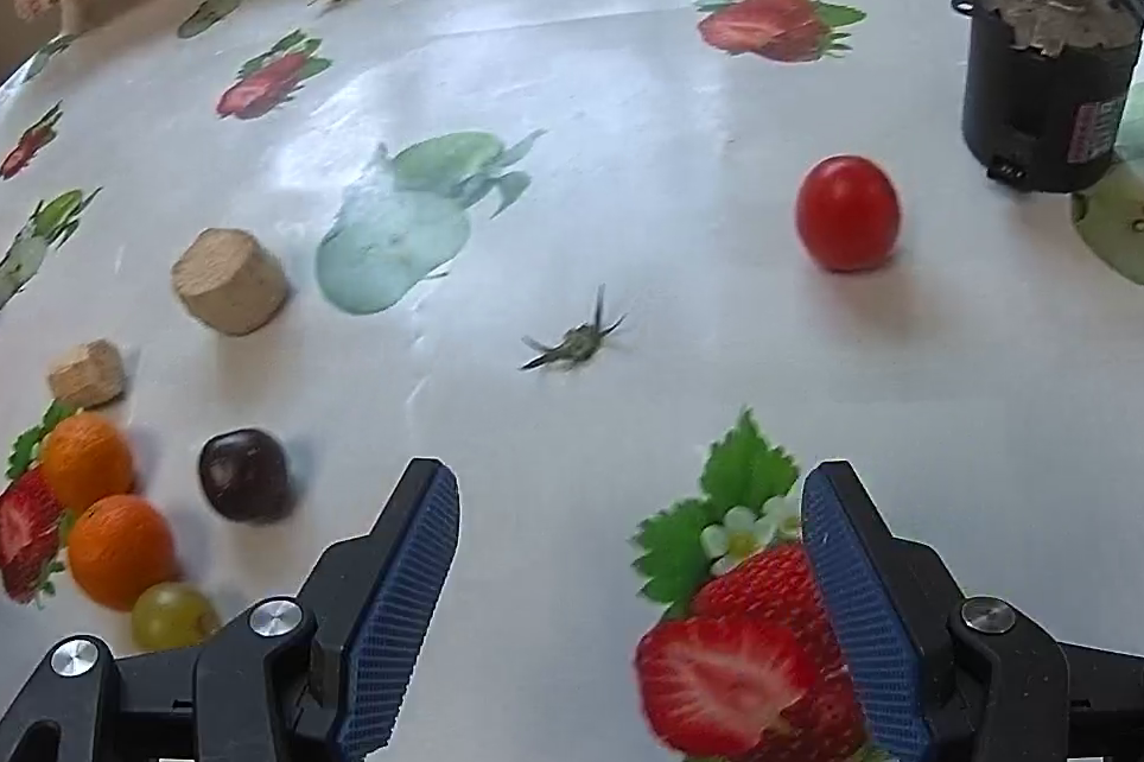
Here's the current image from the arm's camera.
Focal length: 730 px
Question: Not the length, the width: how wide is the red tomato at (846, 199), in inches? Digits only.
Answer: 1.2

